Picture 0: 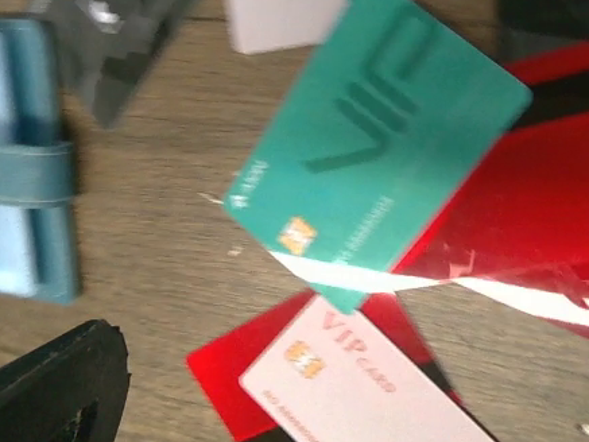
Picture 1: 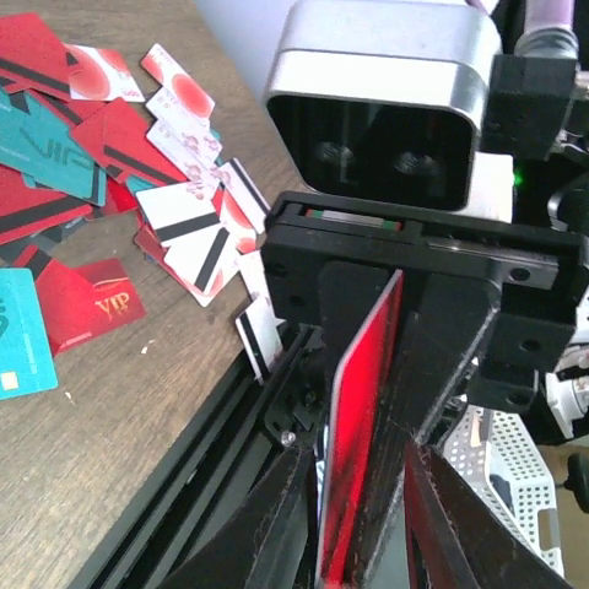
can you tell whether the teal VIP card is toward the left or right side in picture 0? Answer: right
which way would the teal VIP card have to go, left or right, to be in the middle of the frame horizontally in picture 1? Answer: right
